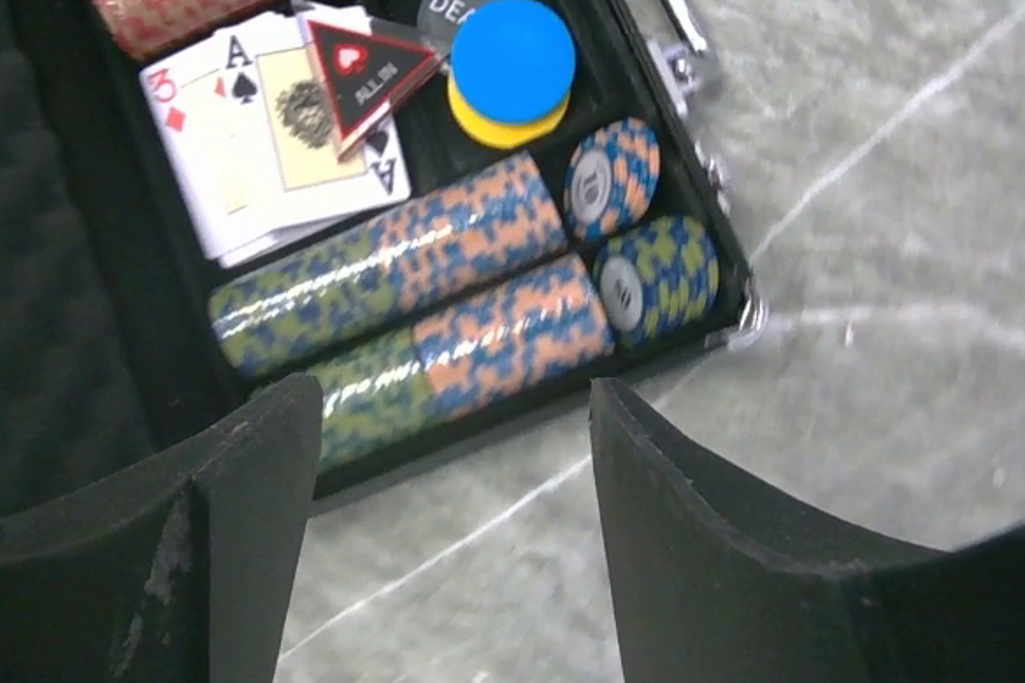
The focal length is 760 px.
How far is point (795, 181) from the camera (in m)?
0.313
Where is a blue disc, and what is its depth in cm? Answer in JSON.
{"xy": [515, 46], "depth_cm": 30.4}
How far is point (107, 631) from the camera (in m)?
0.067
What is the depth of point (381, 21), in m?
0.311
